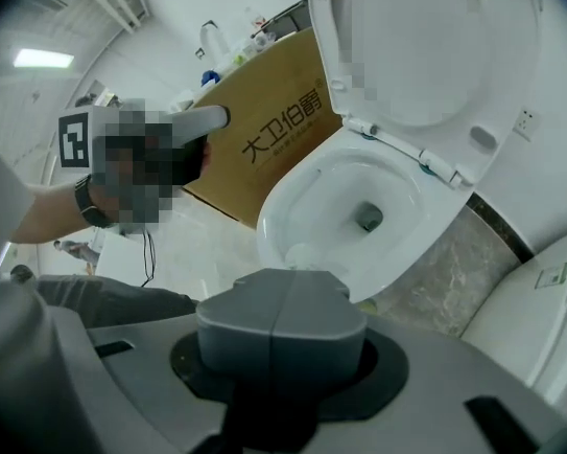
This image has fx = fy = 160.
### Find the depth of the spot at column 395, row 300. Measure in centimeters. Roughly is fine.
47 cm

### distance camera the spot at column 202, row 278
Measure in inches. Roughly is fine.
42 in

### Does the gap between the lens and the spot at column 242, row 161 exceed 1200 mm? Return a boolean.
false

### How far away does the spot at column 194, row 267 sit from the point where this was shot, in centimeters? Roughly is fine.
115 cm

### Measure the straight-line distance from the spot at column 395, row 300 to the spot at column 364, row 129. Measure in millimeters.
577 mm

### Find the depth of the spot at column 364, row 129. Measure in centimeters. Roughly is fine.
31 cm

